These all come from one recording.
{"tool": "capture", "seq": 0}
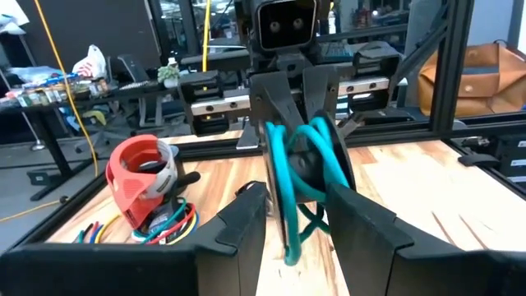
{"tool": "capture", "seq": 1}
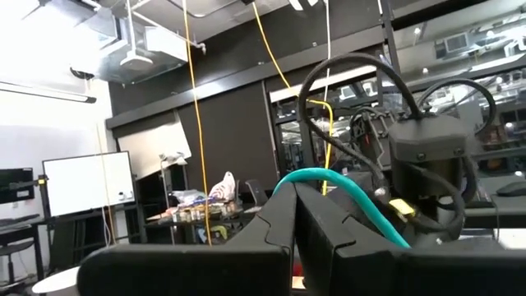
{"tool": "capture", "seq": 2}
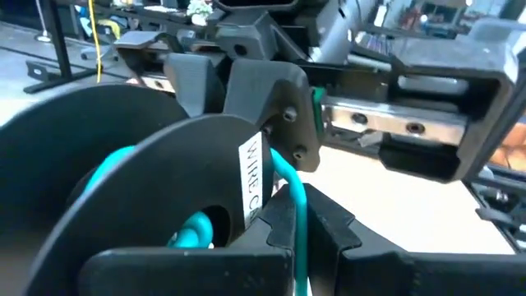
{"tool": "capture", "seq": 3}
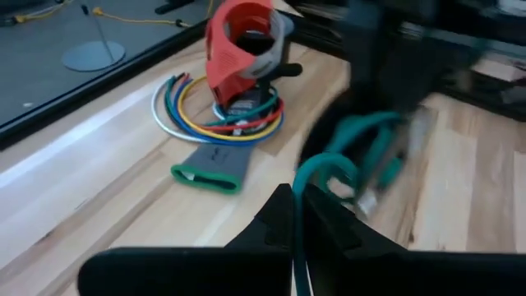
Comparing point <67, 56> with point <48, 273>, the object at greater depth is point <67, 56>.
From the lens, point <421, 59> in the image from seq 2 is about 8.9 cm away.
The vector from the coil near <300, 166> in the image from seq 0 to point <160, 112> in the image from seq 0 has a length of 291.0 cm.
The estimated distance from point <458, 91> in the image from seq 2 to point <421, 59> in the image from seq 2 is 1.8 cm.
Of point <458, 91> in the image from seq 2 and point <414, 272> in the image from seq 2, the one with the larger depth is point <458, 91> in the image from seq 2.
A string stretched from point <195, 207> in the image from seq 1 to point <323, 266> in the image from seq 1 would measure 243.0 cm.
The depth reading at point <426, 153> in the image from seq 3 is 35.1 cm.
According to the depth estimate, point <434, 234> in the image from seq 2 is 37.2 cm from the camera.
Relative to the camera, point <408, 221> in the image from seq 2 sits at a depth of 38.8 cm.
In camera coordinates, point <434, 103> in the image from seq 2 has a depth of 9.8 cm.
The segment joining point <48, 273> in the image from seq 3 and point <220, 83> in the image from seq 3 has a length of 24.4 cm.
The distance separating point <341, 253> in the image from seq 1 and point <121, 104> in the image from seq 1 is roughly 503.5 cm.
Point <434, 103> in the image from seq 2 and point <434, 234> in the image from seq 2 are 35.3 cm apart.
